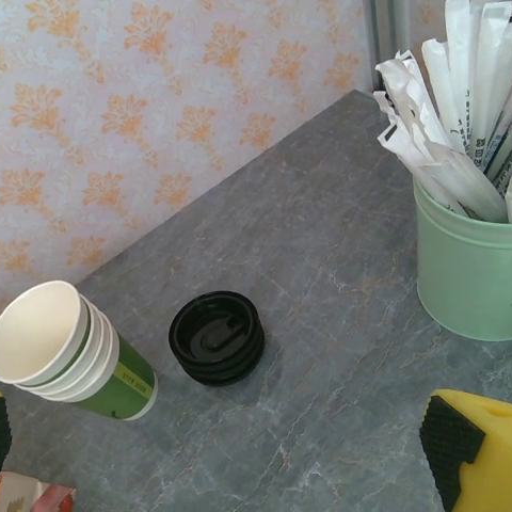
how far ahead of the gripper tips is the black lids @ column 217, row 337 along its axis
(in centimetres) Round it.
Answer: 27 cm
